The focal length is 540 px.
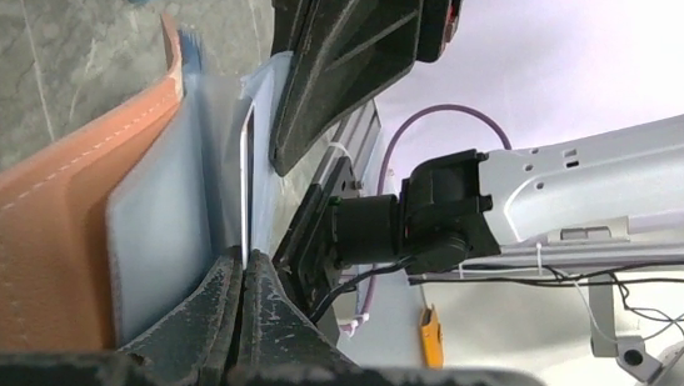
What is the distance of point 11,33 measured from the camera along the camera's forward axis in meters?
0.199

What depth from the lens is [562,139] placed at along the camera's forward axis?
723 mm

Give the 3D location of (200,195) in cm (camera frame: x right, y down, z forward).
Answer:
(-3.5, 0.1, 12.9)

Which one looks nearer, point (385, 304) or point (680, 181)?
point (680, 181)

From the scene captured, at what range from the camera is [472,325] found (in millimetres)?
1121

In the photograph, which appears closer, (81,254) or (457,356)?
(81,254)

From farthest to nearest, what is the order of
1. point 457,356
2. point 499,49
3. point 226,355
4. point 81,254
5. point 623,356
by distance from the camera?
point 457,356 → point 623,356 → point 499,49 → point 81,254 → point 226,355

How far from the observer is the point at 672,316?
2.726 feet

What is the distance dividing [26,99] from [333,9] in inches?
5.11

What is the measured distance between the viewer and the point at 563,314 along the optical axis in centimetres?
107.9

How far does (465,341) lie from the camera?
1134 mm

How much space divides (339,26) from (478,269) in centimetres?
70.2

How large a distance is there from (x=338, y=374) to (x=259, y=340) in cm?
5.2

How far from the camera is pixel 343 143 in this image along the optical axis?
603 mm

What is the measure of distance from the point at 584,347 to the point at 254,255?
1107 millimetres

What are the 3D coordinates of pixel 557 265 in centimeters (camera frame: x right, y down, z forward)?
(29.8, 10.2, 79.9)

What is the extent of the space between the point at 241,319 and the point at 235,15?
339 mm

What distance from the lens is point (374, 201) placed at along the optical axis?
49.1cm

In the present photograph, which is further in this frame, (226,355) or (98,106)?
(98,106)

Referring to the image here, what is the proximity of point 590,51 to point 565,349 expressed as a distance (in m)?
0.666

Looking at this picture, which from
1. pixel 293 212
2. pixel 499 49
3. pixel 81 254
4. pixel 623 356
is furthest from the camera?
pixel 623 356

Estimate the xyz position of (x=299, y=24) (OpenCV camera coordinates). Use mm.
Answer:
(-14, -54, 173)

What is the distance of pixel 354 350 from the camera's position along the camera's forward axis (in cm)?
56.5
